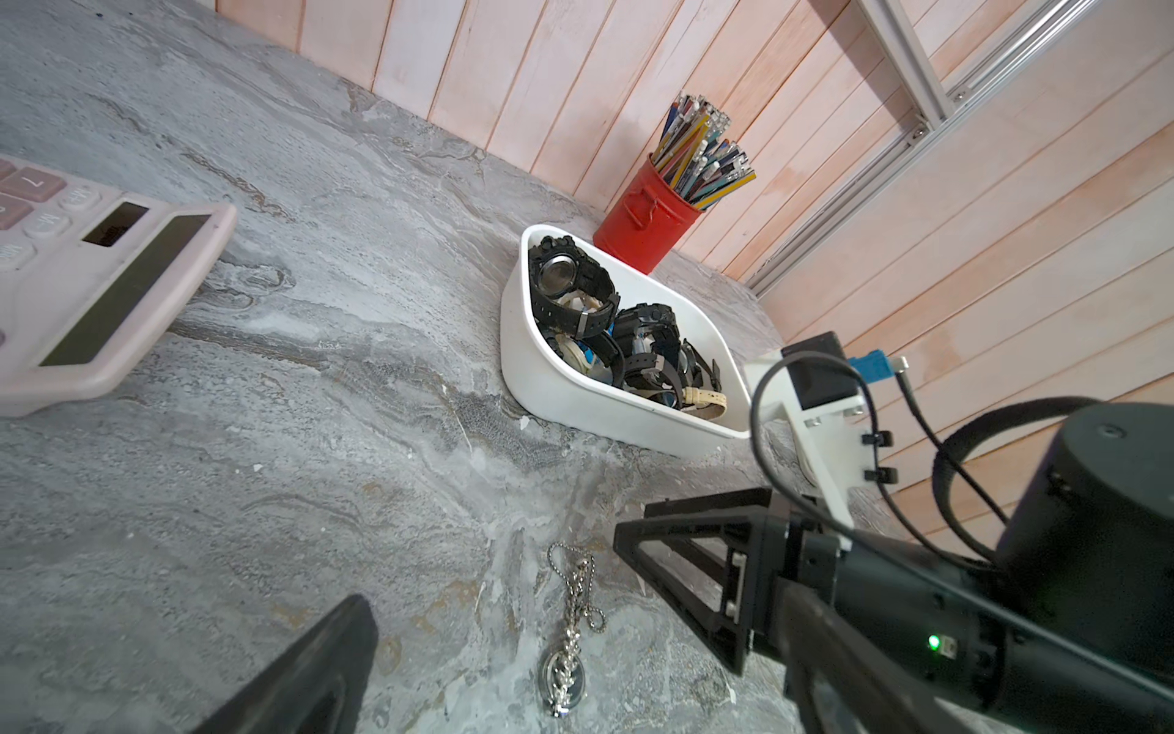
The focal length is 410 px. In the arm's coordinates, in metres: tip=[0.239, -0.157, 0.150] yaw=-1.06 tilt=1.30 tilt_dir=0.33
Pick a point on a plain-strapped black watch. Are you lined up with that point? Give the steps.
Plain-strapped black watch: at (564, 271)
Where the gripper would land if lowered vertically: (403, 703)
Offset right in the image ~ 0.034 m
Offset up in the image ~ 0.259 m
Image right, in the arm's axes = (cos(yaw), sin(yaw)) = (cos(-1.06), sin(-1.06)) = (0.489, -0.872)
Image up, in the arm's axes = (-sin(yaw), cos(yaw)) = (0.872, 0.489)
Move = offset right * image right + offset up * image up = 0.034 * (0.489, -0.872) + 0.259 * (0.872, 0.489) = (0.242, 0.097) m
New position = tip + move = (0.239, -0.157) + (0.242, 0.097) = (0.481, -0.060) m
Distance to move = sqrt(0.242**2 + 0.097**2) = 0.261 m
Lined up (within 0.02 m)? 0.261 >= 0.02, so no
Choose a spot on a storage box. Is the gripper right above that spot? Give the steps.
Storage box: at (552, 391)
Where the gripper would land if lowered vertically: (403, 703)
Offset right in the image ~ 0.041 m
Offset up in the image ~ 0.158 m
Image right, in the arm's axes = (cos(yaw), sin(yaw)) = (cos(-1.06), sin(-1.06)) = (0.489, -0.872)
Image up, in the arm's axes = (-sin(yaw), cos(yaw)) = (0.872, 0.489)
Move = offset right * image right + offset up * image up = 0.041 * (0.489, -0.872) + 0.158 * (0.872, 0.489) = (0.158, 0.042) m
New position = tip + move = (0.239, -0.157) + (0.158, 0.042) = (0.397, -0.115) m
Distance to move = sqrt(0.158**2 + 0.042**2) = 0.163 m
Lined up (within 0.02 m)? 0.163 >= 0.02, so no
